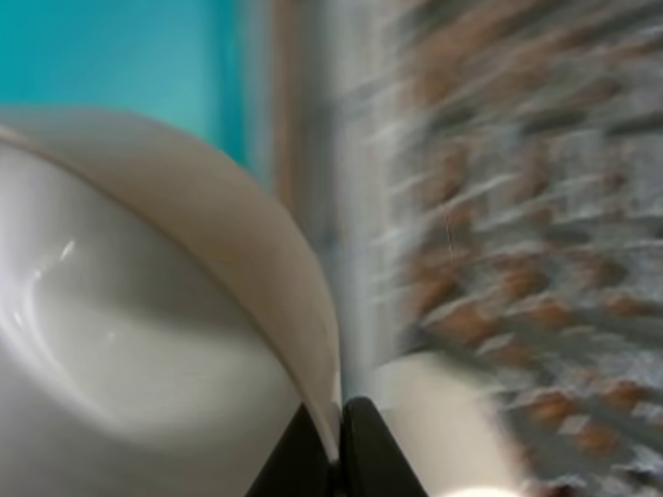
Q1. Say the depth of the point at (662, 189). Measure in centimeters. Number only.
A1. 30.2

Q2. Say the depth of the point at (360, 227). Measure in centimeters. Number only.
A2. 26.2

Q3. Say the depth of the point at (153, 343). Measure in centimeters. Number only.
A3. 13.3

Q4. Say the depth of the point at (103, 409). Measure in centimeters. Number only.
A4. 13.6

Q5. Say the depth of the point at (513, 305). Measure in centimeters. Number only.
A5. 29.0

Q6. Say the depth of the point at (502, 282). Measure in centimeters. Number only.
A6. 28.6

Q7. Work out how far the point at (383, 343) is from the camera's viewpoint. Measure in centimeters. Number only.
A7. 27.2

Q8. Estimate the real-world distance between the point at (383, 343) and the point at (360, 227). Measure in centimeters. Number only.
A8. 6.1

